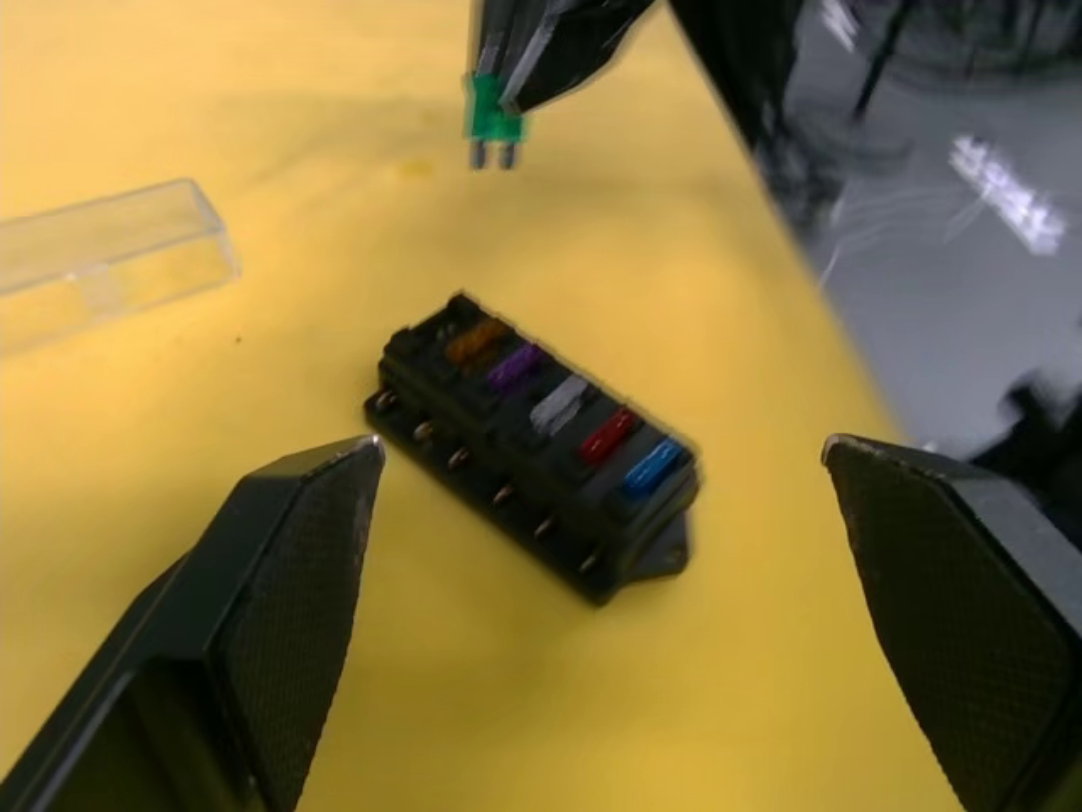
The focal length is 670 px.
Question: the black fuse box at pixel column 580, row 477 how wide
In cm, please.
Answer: 4.6

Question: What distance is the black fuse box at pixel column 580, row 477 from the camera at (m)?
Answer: 0.164

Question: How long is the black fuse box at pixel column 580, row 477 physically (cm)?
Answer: 10.2

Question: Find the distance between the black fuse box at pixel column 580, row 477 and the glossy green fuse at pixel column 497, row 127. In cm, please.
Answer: 8.2

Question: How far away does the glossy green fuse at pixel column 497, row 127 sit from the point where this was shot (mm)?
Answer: 144

